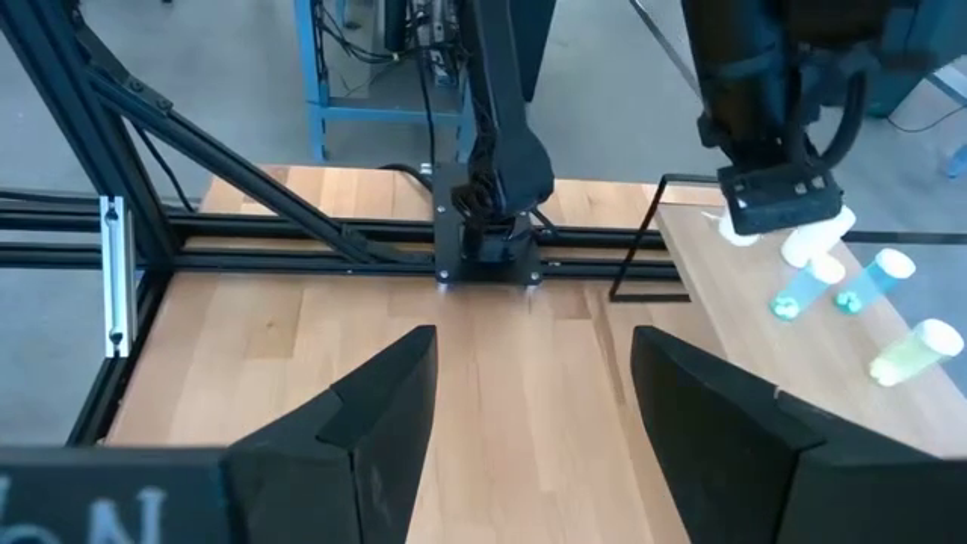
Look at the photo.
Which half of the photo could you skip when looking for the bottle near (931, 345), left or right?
left
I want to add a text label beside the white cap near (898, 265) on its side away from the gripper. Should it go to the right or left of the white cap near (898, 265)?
right
